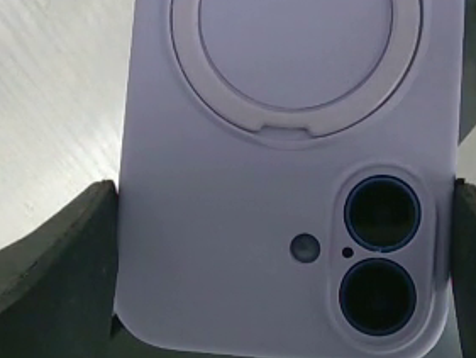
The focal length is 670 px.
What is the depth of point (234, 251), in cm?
14.4
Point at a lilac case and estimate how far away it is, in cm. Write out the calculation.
Location: (292, 109)
Edge pixels: (134, 22), (462, 43)
Size in pixels = √((462 - 134)² + (43 - 22)²) = 329 px
Real size ≈ 7.4 cm
Distance from the camera = focal length · real size / size in pixels = 670 · 7.4 / 329 = 15.1 cm
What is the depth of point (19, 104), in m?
0.270
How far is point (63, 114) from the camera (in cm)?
28.5
